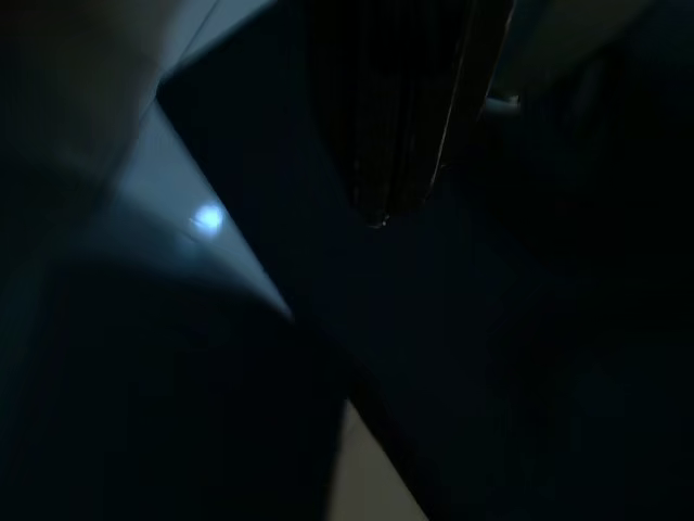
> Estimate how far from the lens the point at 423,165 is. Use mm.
85 mm
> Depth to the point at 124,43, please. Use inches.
33.1 in
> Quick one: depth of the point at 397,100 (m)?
0.070 m
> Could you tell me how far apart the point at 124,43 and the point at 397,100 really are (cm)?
98.2 cm
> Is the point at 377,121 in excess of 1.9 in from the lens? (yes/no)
Yes
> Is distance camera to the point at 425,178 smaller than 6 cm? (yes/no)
No
